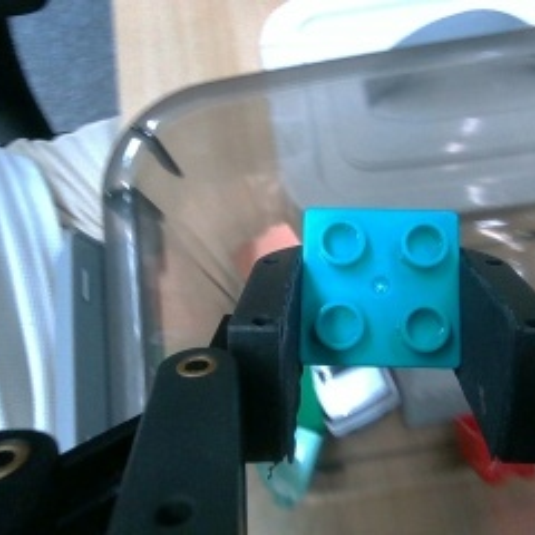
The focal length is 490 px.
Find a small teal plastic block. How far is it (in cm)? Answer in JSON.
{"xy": [380, 315], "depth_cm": 10.5}
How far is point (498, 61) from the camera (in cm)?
16.6
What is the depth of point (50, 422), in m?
0.26
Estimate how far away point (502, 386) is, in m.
0.08
